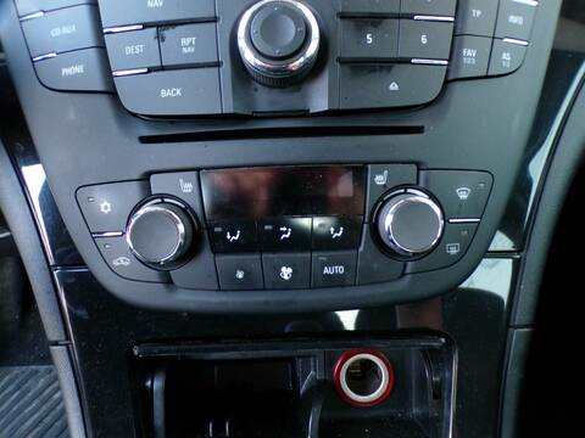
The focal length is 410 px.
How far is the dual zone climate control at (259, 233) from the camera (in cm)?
19.2
